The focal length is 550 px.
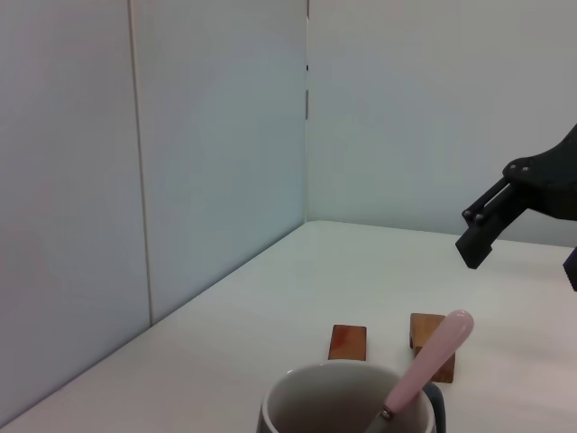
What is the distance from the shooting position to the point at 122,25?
1.480 feet

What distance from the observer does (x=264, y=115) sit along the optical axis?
70.4cm

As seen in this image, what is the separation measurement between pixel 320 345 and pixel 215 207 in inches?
8.21

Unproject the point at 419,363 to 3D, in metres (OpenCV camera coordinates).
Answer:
(0.066, 0.069, 0.264)

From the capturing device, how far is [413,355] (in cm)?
43.4

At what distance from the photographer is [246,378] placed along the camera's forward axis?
43.5 centimetres

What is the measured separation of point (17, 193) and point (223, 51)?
0.30 m

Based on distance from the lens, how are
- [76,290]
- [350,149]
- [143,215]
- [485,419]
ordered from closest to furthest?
[485,419], [76,290], [143,215], [350,149]

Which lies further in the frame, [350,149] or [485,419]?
[350,149]

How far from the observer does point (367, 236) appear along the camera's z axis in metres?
0.79

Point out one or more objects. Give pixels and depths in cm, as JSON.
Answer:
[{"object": "cup", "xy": [315, 397], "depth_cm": 28.1}]

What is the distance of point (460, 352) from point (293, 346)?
0.14 m

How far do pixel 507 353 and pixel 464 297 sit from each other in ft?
0.38

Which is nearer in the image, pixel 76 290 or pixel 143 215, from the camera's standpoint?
pixel 76 290

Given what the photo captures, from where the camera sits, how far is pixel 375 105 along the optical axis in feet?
2.65

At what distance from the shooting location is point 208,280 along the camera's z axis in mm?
616

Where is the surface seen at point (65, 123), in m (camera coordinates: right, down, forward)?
(-0.159, -0.070, 0.406)

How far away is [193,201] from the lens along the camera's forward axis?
0.57 m
